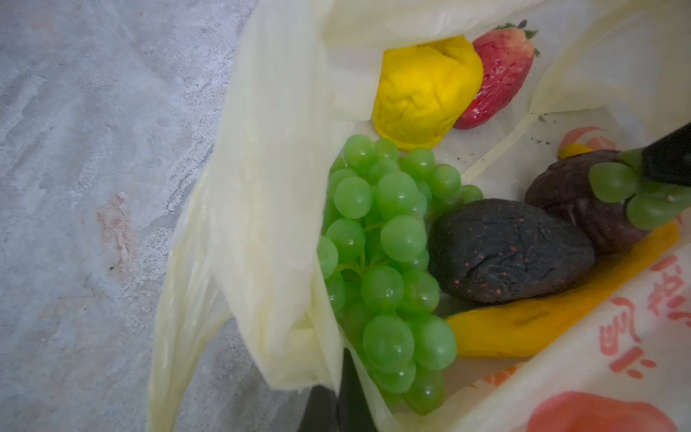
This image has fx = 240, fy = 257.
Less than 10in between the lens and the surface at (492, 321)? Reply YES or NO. YES.
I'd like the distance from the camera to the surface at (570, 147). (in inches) The surface at (570, 147) sits about 7.6in away.
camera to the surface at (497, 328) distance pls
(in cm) Looks like 12.3cm.
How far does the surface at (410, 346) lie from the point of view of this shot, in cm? 8.7cm from the camera.
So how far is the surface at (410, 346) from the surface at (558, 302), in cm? Looks like 9.1cm.
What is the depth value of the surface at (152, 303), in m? Its depth is about 0.144m.
